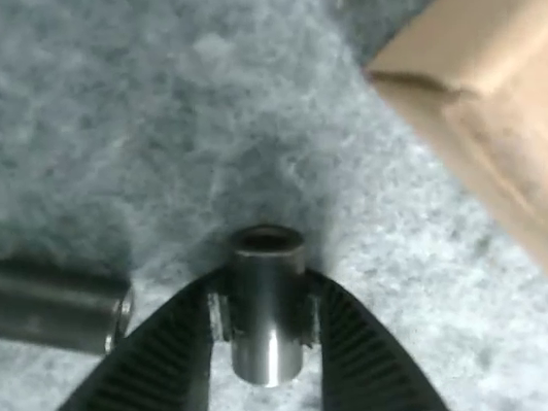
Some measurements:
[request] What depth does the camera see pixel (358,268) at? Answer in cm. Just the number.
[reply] 10.4
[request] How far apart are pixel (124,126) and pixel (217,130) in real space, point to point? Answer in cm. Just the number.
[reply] 1.9
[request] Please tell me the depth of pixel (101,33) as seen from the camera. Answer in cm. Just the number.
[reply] 8.9
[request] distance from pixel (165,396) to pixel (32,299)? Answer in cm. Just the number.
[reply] 3.5
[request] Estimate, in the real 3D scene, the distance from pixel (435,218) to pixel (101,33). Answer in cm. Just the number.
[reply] 7.7
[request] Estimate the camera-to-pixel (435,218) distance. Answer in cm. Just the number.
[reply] 9.9
